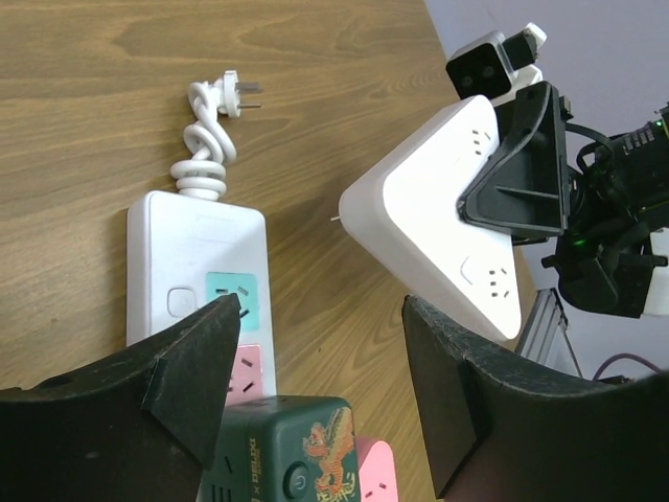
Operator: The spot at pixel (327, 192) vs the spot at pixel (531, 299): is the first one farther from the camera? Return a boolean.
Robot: False
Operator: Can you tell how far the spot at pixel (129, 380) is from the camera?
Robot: 7.4 cm
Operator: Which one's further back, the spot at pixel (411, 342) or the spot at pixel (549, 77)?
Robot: The spot at pixel (549, 77)
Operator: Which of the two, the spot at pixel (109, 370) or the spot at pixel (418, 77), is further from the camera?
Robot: The spot at pixel (418, 77)
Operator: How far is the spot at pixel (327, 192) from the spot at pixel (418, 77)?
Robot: 30.0 cm
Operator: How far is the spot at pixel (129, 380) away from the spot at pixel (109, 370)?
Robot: 1.0 cm
